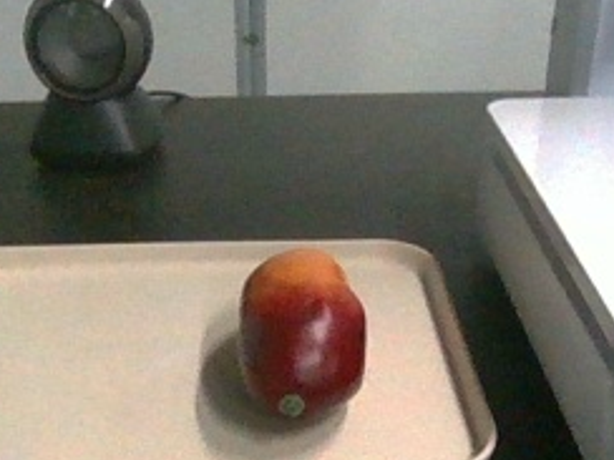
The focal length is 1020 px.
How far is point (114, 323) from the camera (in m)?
0.554
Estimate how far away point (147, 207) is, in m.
0.689
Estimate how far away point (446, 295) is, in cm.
54.9
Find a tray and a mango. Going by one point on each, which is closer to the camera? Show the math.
Tray: pixel (18, 385), depth ≈ 50.4 cm
Mango: pixel (303, 330), depth ≈ 44.5 cm
Depths: 44.5 < 50.4
Closer: mango
